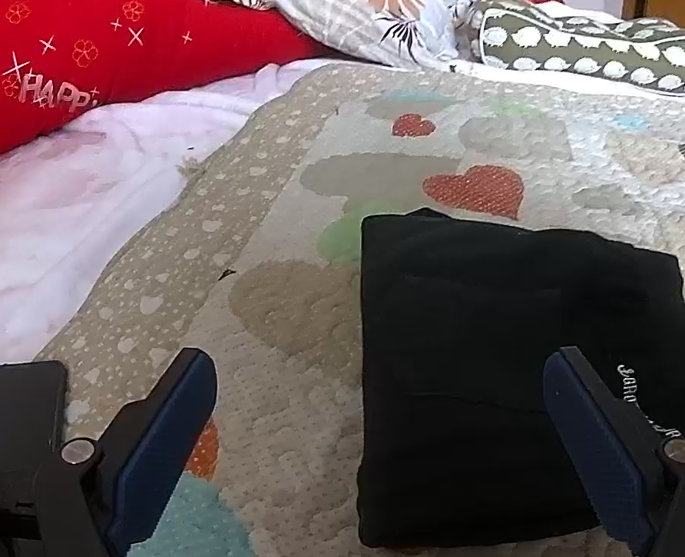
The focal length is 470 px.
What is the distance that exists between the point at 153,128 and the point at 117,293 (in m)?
0.30

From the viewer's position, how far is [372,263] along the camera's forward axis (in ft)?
0.84

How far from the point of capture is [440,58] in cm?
67.8

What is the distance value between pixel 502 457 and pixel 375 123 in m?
0.41

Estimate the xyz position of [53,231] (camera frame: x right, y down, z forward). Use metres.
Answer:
(-0.274, -0.036, 0.387)

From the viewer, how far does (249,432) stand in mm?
234

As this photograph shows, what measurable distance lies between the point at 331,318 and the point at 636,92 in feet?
2.03

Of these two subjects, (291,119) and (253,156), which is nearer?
(253,156)

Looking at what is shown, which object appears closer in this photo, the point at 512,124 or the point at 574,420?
the point at 574,420

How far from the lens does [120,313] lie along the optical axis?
30.2cm

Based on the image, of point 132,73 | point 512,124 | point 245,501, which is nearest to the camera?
point 245,501

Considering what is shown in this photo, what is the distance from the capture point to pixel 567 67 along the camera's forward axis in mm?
615

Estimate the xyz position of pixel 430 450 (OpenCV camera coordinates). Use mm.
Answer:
(32, 66, 171)

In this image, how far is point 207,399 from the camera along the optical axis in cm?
10.9

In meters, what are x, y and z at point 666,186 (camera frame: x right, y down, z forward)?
(0.325, -0.085, 0.388)

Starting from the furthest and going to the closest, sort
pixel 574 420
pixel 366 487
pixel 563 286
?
pixel 563 286, pixel 366 487, pixel 574 420

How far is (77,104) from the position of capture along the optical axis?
1.832 feet

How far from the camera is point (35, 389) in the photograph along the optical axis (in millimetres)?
246

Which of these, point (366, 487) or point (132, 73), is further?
point (132, 73)

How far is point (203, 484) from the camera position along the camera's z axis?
0.685 ft

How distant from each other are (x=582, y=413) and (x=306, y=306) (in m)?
0.23

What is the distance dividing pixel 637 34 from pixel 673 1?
2.26 m

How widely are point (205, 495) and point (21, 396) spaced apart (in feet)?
0.46
